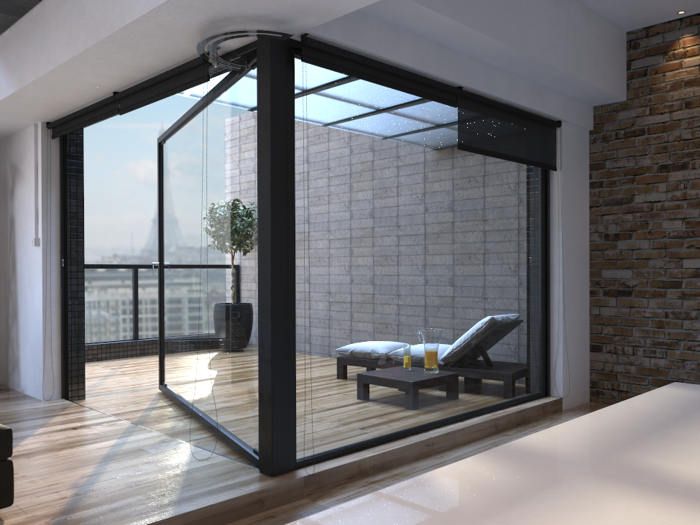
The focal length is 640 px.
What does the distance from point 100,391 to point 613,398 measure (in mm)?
4089

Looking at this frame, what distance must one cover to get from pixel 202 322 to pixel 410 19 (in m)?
2.20

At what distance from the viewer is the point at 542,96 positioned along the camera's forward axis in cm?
446

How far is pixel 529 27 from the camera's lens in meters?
3.83

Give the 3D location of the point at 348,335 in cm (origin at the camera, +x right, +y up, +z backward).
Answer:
(-1, -38, -333)

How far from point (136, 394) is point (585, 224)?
3.80 metres

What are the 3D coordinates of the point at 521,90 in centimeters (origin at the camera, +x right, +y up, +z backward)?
(114, 114, -426)

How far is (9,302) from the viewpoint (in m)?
5.20

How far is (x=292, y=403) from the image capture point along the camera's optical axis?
301 centimetres

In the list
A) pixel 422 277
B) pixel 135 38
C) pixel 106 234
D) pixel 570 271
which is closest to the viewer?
pixel 135 38

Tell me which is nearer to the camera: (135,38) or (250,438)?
(135,38)

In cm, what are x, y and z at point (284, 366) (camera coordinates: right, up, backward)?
(-30, -49, -297)

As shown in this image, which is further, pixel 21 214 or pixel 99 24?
pixel 21 214

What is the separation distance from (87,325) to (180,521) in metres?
5.06

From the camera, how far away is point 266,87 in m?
2.96

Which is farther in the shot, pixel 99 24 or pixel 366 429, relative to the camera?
pixel 366 429

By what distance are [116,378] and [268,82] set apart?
3908 mm

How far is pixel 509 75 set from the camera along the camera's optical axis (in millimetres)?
4153

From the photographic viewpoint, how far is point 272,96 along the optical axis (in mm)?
2944

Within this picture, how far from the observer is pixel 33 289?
4.82 meters

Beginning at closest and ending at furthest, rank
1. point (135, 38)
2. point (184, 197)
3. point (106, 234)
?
point (135, 38)
point (184, 197)
point (106, 234)

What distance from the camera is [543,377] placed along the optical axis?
475 cm

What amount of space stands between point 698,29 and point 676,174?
3.31ft
